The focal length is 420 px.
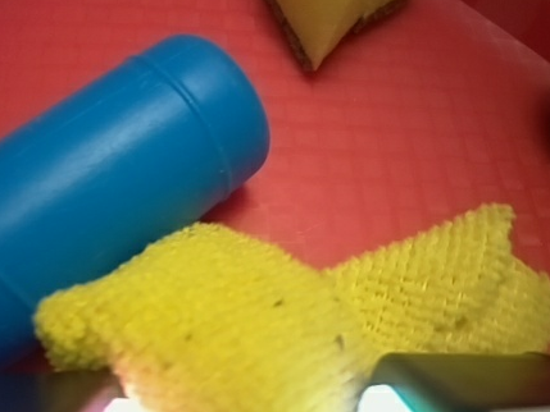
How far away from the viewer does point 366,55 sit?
0.446 ft

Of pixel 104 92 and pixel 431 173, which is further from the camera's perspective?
pixel 431 173

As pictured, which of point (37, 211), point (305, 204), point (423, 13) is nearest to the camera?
point (37, 211)

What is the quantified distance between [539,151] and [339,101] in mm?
63

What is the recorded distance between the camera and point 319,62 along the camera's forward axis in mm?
123

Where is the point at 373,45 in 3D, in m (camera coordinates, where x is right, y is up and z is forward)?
(0.031, 0.050, 0.139)

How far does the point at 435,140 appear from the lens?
0.126 metres

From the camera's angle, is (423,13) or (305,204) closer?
(305,204)

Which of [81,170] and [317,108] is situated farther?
[317,108]

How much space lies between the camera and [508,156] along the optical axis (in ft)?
0.420

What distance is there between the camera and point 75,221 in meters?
0.064

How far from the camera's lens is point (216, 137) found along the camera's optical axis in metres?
0.076

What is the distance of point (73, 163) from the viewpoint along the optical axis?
0.065 metres

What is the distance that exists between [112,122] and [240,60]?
0.216ft

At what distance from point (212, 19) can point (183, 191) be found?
0.259 ft

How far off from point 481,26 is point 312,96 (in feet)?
0.248

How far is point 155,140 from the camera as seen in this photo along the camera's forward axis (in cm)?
7.0

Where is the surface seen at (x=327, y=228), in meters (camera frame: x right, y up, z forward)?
(0.013, -0.005, 0.106)

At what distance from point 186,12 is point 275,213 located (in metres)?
0.072

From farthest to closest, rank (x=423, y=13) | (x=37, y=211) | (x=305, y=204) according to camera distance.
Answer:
(x=423, y=13) → (x=305, y=204) → (x=37, y=211)

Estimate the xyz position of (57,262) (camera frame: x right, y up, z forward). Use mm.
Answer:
(-34, -9, 63)

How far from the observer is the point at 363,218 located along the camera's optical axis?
10.9cm

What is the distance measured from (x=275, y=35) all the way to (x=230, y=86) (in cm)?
6.5
